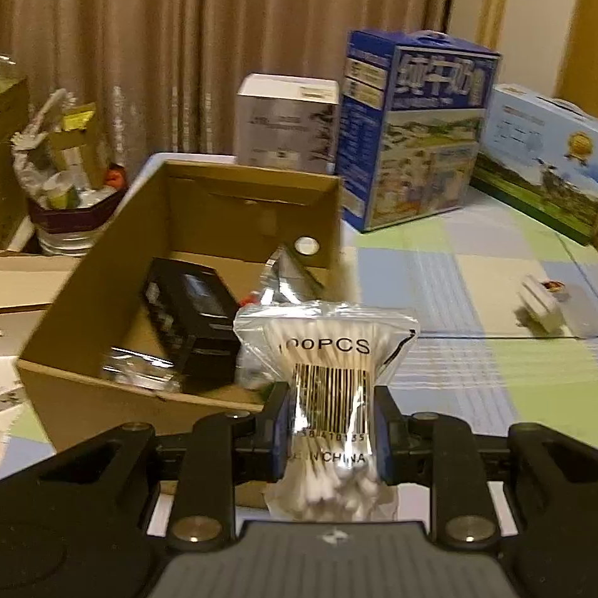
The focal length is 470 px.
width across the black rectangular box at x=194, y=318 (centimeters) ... 8.6
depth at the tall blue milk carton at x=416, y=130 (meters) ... 0.625
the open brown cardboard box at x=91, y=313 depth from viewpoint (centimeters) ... 36.6
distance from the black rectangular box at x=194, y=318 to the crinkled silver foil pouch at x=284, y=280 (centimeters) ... 9.2
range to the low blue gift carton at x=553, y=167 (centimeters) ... 74.4
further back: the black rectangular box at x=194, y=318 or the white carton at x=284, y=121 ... white carton
